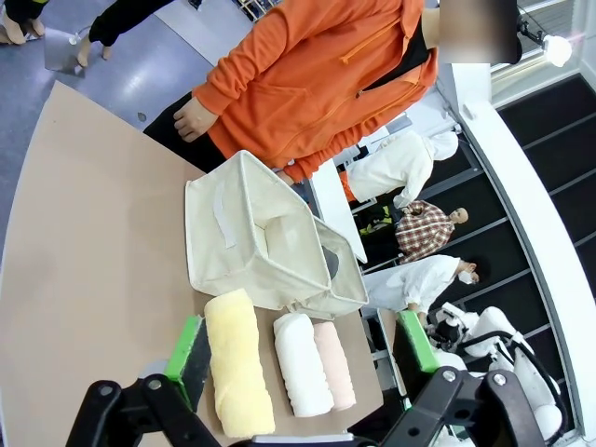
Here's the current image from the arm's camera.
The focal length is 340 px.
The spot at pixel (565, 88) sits 326.3 cm from the camera.
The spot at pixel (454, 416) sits 9.4 cm from the camera.
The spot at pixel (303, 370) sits 60.6 cm from the camera.
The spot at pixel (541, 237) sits 330.6 cm from the camera.
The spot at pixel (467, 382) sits 9.8 cm from the camera.
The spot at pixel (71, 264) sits 33.7 cm from the camera.
